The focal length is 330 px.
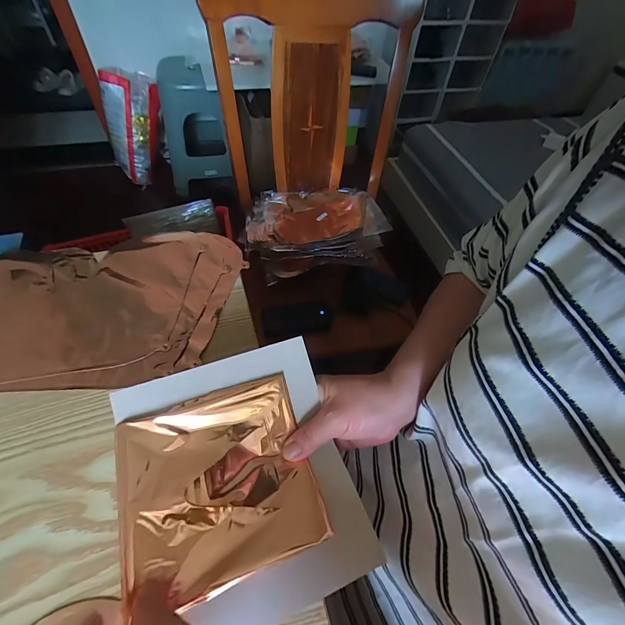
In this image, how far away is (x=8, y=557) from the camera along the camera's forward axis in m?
0.256

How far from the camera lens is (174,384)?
280 millimetres

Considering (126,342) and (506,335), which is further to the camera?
(126,342)

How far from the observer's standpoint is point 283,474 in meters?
0.274

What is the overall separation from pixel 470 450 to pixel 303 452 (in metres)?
0.129

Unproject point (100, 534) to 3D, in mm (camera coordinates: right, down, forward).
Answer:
(-171, 178, 267)

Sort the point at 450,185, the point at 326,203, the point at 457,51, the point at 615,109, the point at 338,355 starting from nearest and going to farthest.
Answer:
the point at 615,109, the point at 338,355, the point at 326,203, the point at 450,185, the point at 457,51

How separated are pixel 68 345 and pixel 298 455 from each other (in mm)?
280

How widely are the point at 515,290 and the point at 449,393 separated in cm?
8.6

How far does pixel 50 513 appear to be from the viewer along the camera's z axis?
10.73 inches

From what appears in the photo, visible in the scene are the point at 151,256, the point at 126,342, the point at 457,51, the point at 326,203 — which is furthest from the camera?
the point at 457,51

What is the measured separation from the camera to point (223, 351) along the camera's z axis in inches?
14.36

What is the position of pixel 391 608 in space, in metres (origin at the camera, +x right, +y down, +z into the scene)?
(0.071, 0.265, 0.298)

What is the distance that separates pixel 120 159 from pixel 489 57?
92.54 inches

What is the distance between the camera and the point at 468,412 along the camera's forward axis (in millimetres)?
224

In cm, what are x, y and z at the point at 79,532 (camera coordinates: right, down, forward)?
(-18.8, 17.7, 26.7)

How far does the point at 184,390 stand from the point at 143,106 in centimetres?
211.2

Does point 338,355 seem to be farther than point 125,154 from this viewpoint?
No

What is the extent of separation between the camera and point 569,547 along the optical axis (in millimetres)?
166

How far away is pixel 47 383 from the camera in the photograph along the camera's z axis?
1.102 feet

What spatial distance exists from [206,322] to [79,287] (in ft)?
0.557

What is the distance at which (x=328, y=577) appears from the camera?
0.242 meters

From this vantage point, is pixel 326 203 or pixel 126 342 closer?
pixel 126 342
